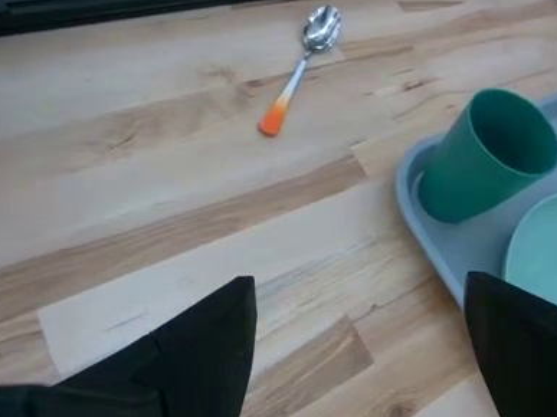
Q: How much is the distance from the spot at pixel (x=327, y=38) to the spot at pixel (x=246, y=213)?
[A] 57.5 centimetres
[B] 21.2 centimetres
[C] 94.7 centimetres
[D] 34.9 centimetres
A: B
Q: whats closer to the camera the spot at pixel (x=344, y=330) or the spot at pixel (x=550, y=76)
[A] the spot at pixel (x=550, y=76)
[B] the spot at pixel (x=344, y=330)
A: B
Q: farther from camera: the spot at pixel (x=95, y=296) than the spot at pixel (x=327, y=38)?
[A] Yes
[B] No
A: B
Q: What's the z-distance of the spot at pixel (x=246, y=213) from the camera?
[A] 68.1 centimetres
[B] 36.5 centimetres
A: B
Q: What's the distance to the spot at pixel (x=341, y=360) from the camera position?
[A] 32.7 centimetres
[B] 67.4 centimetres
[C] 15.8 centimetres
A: A
